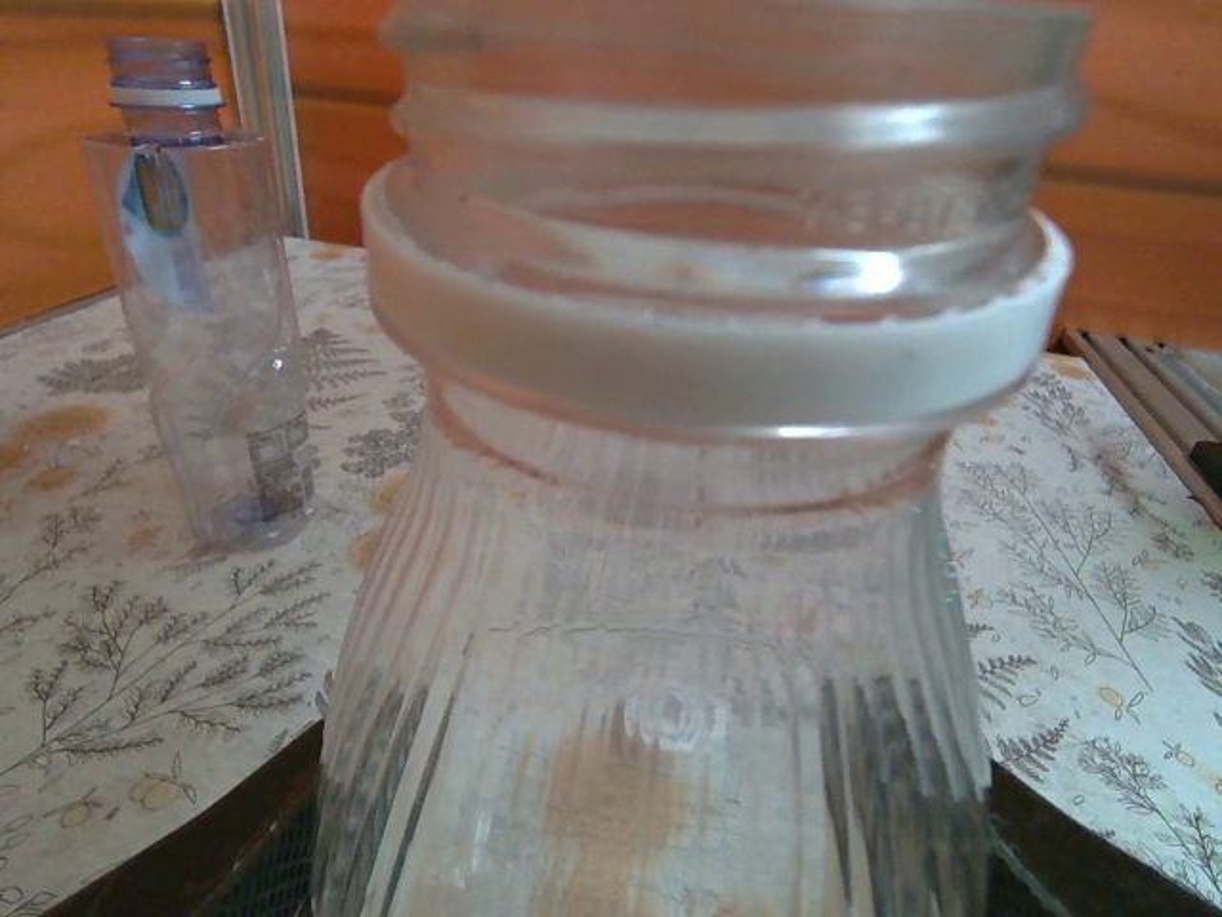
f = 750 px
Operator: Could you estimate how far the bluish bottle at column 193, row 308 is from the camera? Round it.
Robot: 25 cm
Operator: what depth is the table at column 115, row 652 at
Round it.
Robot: 25 cm
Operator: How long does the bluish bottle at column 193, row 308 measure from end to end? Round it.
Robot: 18 cm
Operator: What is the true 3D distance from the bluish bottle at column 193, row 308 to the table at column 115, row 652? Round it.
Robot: 12 cm
